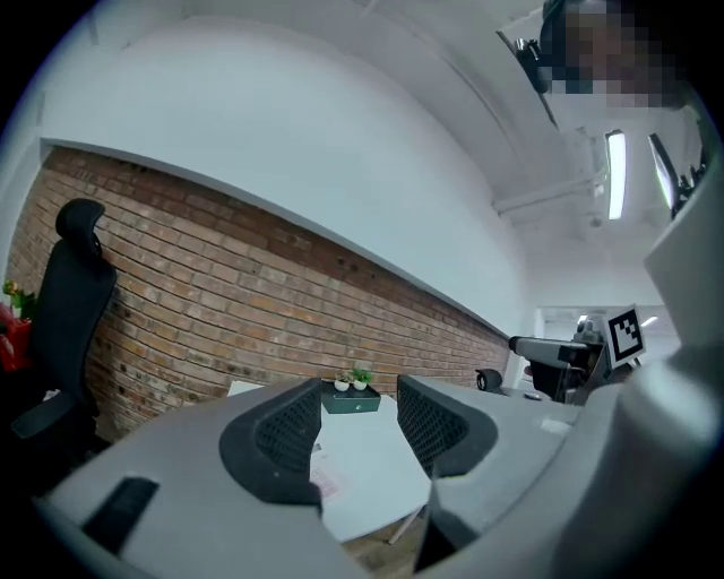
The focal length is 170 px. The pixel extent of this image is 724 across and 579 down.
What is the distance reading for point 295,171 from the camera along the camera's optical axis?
22.79 inches

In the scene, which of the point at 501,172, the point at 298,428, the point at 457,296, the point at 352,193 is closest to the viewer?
the point at 298,428

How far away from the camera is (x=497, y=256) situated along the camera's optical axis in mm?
1487

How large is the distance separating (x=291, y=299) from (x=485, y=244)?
1.661m

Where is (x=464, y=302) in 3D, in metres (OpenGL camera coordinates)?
(0.749, -0.088, -1.121)

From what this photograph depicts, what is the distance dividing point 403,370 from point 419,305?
43.4 centimetres

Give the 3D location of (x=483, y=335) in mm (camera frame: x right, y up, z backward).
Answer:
(1362, -498, -1622)

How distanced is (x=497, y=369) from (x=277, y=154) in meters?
3.164

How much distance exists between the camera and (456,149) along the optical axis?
1.226m

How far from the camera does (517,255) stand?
196.9 cm

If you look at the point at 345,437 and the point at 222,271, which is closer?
the point at 345,437

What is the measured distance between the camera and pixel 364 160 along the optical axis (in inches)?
28.75

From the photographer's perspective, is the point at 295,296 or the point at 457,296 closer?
the point at 295,296

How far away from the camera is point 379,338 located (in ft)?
3.066

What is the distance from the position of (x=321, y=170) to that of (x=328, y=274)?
468 mm

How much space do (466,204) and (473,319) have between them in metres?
1.067

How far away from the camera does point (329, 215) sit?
653mm

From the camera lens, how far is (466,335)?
141.7 cm

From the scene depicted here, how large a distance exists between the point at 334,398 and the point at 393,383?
1.689 ft

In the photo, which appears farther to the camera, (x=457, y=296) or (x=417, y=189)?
(x=457, y=296)

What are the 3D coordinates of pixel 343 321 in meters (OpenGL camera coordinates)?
(-0.085, -0.155, -0.833)

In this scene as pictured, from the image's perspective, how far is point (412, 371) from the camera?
106.2 cm

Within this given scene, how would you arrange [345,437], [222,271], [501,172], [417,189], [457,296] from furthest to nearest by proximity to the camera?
[501,172] → [457,296] → [417,189] → [222,271] → [345,437]
